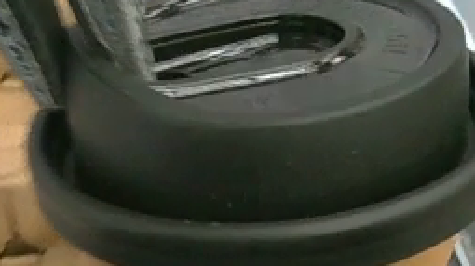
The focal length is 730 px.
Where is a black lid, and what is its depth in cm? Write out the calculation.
Pixel: (306, 97)
Edge pixels: (66, 98), (466, 98)
Apparent size = 466 − 66 = 400 px
Actual size ≈ 6.3 cm
Depth = focal length × actual size ÷ apparent size = 730 × 6.3 ÷ 400 = 11.5 cm
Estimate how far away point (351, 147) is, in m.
0.10
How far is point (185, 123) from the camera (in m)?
0.10
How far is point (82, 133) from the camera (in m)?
0.12
